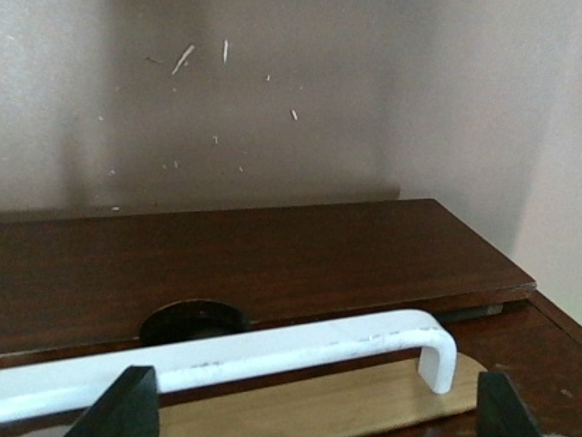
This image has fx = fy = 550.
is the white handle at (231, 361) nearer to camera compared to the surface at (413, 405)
Yes
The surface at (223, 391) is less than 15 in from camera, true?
Yes
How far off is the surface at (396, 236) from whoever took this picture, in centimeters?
28.7 cm from the camera.
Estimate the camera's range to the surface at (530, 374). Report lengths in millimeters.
About 209 mm from the camera.
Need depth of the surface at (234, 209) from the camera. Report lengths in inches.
It's 11.8 in away.
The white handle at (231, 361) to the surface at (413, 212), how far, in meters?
Roughly 0.183 m in a straight line.
